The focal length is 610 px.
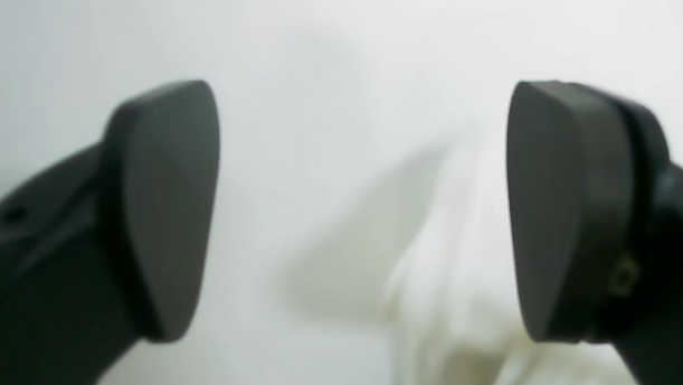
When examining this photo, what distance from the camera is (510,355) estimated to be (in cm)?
19.9

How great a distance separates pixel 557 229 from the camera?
8.5 cm

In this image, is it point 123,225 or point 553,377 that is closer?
point 123,225

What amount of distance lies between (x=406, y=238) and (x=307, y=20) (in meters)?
0.089

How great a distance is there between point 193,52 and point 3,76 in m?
0.101

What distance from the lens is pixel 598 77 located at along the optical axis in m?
0.188

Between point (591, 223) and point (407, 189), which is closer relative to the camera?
point (591, 223)

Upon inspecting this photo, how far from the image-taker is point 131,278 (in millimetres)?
88

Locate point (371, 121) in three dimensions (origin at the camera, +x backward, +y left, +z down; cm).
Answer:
(-21.8, -1.1, -2.6)

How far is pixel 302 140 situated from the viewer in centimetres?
22.9

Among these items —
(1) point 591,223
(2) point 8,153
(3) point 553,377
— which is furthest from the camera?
(2) point 8,153

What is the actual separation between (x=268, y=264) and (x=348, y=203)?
4.0cm

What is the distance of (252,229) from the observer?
0.780 ft

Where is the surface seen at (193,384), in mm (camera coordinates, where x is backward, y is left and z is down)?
(-249, 58, 75)

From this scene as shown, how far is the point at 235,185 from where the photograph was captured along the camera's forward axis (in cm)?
24.1

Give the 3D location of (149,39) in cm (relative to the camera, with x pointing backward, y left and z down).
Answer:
(-25.3, 7.9, -6.3)

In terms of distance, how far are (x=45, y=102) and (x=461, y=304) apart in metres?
0.200

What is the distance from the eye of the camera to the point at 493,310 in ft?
0.658

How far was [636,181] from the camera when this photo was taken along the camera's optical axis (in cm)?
7.6

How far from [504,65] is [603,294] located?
0.432ft

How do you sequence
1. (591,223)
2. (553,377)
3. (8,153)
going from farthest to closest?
(8,153) > (553,377) > (591,223)

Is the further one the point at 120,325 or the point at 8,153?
the point at 8,153

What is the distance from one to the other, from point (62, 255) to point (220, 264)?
0.167m
